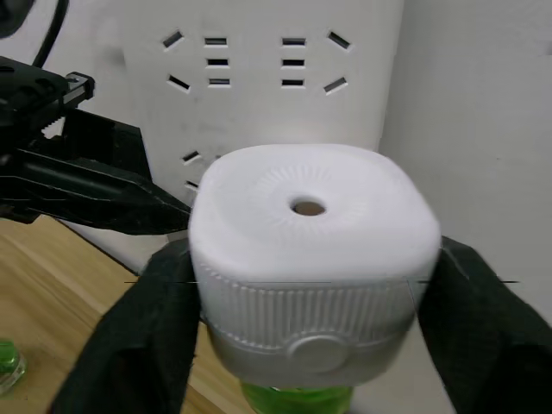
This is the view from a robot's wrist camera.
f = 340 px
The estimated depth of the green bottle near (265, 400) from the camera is 10 centimeters.
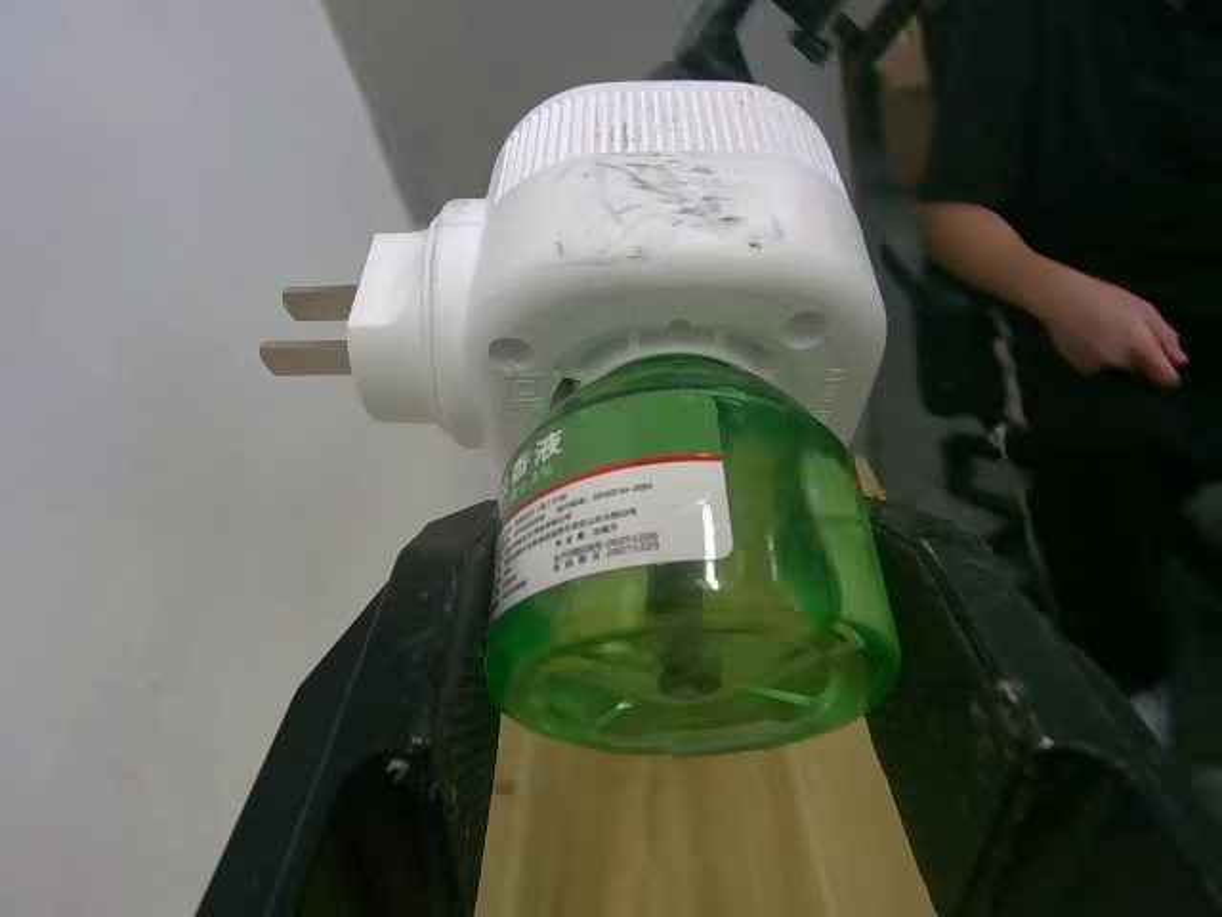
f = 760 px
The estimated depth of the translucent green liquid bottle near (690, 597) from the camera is 6 centimeters.
